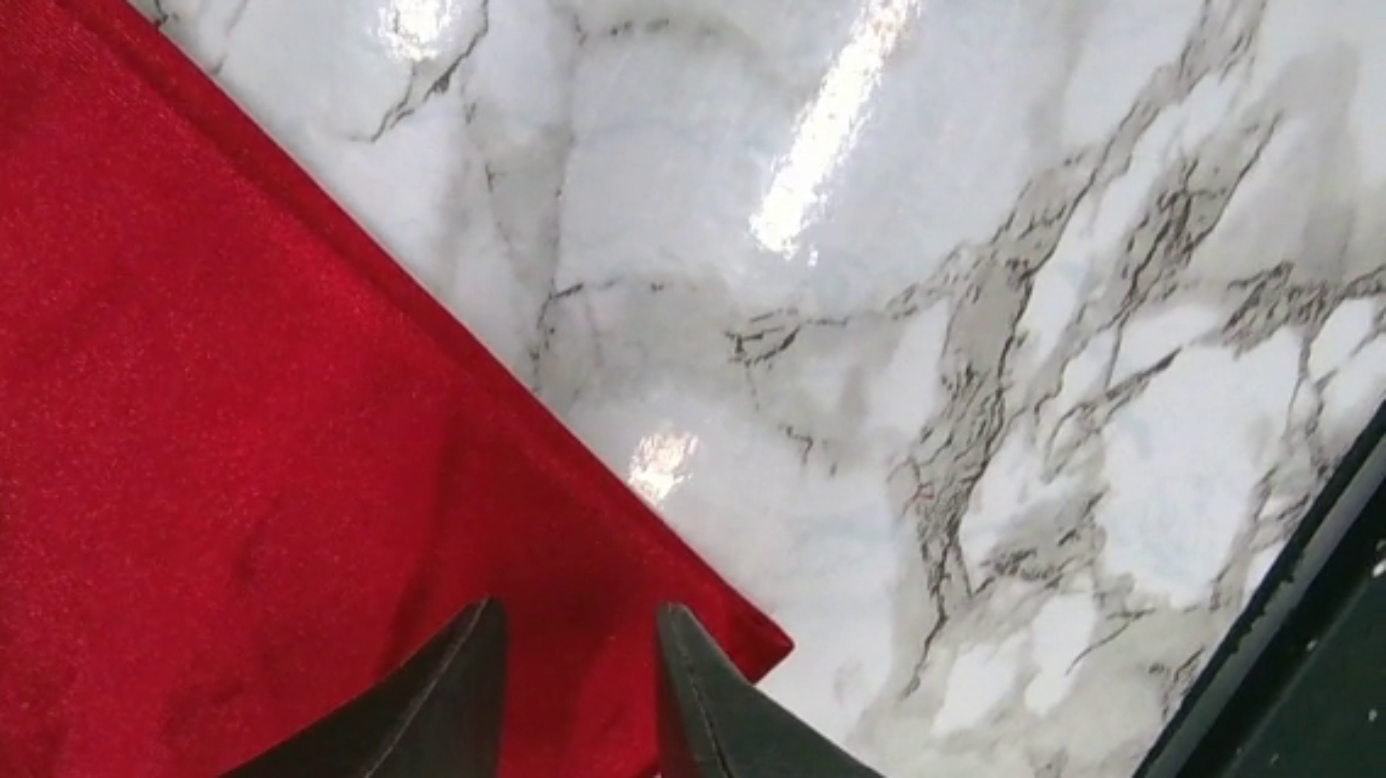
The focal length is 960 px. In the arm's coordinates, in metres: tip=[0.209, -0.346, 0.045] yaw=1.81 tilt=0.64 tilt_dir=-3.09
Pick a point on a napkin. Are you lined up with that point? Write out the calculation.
Napkin: pixel (145, 398)
Where the gripper would land, going straight down: (557, 574)
Offset right in the image: about -0.068 m
Offset up in the image: about 0.034 m
Image right, in the arm's axes = (cos(yaw), sin(yaw)) = (cos(1.81), sin(1.81)) = (-0.237, 0.972)
Image up, in the arm's axes = (-sin(yaw), cos(yaw)) = (-0.972, -0.237)
Move = offset right * image right + offset up * image up = -0.068 * (-0.237, 0.972) + 0.034 * (-0.972, -0.237) = (-0.017, -0.074) m
Target = tip + move = (0.209, -0.346) + (-0.017, -0.074) = (0.192, -0.420) m
Distance to move = sqrt((-0.017)^2 + (-0.074)^2) = 0.076 m
Lined up (within 0.02 m)? 0.076 >= 0.02, so no
